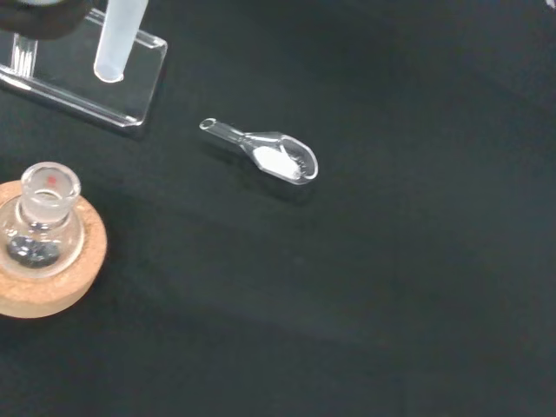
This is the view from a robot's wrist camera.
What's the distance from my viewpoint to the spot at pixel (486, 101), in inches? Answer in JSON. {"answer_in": 27}
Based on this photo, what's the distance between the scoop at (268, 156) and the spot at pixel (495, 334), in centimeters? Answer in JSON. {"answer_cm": 27}
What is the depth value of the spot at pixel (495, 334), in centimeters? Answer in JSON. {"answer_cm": 50}
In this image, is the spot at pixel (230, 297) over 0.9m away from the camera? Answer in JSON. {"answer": false}
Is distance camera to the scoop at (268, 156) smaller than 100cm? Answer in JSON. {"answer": true}
